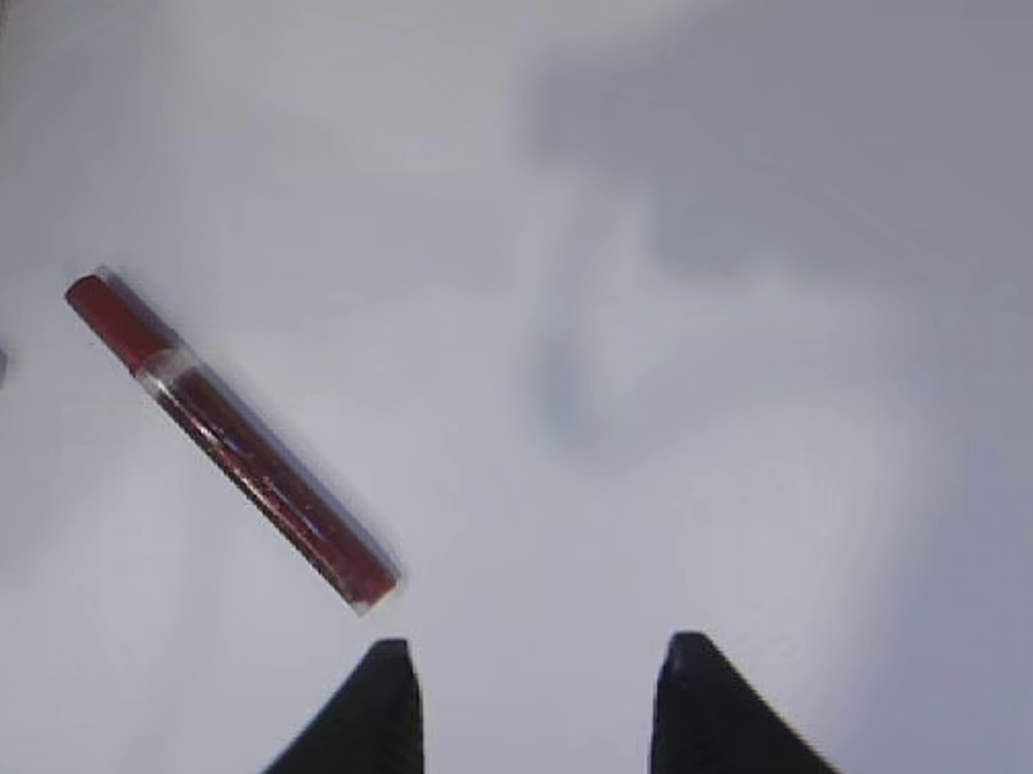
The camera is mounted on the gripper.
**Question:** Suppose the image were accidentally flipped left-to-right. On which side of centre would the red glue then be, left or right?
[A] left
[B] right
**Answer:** B

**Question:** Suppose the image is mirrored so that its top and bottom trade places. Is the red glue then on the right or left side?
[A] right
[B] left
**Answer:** B

